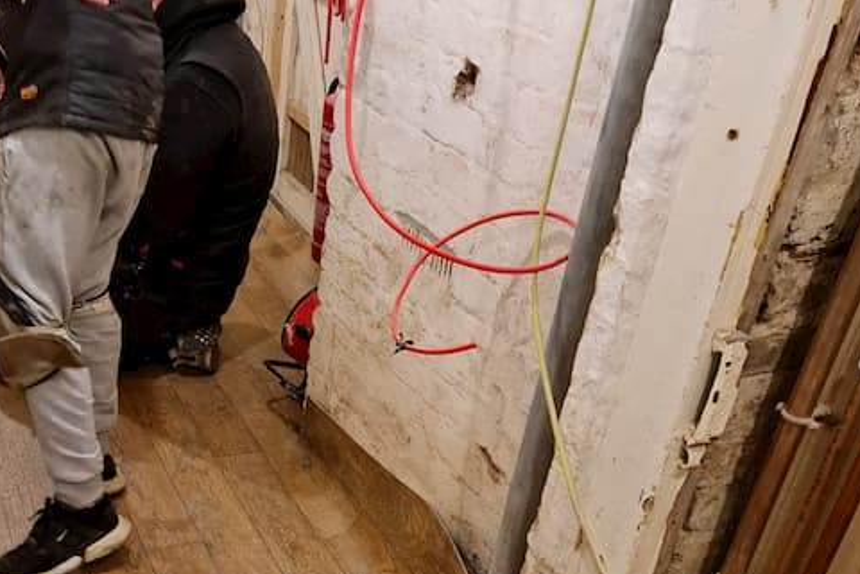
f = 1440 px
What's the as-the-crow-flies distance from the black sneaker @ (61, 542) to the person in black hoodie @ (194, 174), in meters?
approx. 1.006 m
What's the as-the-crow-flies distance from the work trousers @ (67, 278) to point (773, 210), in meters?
approx. 1.318 m
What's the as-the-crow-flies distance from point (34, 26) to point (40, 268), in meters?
approx. 0.422 m
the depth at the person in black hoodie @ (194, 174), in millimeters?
approx. 3370 mm
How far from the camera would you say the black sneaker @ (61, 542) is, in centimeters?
approx. 285.3 cm
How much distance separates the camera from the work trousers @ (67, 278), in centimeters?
approx. 267.0 cm
